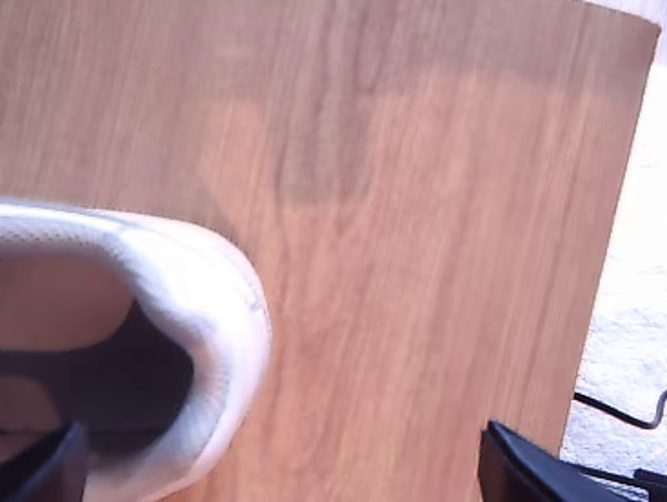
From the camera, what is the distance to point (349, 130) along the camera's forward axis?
283 millimetres

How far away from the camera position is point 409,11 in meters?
0.29

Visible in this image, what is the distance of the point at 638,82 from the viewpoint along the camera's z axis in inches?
11.65

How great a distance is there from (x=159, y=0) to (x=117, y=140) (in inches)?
1.93

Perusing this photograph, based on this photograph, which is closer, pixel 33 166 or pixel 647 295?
pixel 33 166

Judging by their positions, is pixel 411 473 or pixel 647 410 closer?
pixel 411 473

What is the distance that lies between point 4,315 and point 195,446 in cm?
10.4

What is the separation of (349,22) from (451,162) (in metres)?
0.06

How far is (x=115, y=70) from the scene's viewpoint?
0.27 m

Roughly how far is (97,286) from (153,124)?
58 mm

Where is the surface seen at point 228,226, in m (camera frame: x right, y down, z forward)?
(-0.035, -0.008, 0.276)

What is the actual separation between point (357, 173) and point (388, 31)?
49mm

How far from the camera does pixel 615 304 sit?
3.934 ft

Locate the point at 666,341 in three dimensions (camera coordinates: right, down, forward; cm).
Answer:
(46.7, 12.8, 121.1)

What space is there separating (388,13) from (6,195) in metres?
0.14

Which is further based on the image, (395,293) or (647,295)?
(647,295)

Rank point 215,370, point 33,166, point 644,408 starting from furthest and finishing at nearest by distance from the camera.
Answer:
point 644,408 → point 33,166 → point 215,370

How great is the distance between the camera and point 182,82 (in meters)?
0.28

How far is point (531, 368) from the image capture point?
11.35 inches

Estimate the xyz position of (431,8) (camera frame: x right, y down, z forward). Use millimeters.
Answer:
(33, -83, 287)

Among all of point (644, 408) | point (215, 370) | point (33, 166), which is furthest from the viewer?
point (644, 408)

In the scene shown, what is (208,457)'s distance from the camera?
0.19 meters

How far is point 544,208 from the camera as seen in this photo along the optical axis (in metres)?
0.29
